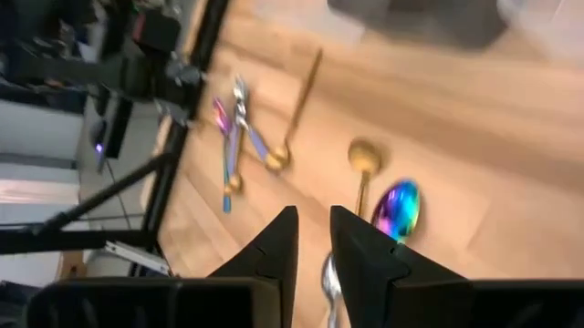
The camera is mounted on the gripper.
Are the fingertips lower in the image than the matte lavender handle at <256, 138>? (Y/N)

Y

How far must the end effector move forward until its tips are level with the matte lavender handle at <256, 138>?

approx. 0.359 meters

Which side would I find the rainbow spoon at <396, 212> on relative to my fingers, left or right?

right

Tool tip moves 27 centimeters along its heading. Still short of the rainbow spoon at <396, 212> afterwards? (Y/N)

N

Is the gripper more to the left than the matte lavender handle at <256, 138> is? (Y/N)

N

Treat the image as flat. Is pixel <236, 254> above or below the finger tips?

below

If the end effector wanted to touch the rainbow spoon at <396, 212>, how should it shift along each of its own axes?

right by 0.091 meters, down by 0.084 meters and forward by 0.150 meters

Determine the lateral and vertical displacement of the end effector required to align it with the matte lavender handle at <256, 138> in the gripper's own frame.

left by 0.062 meters and down by 0.068 meters

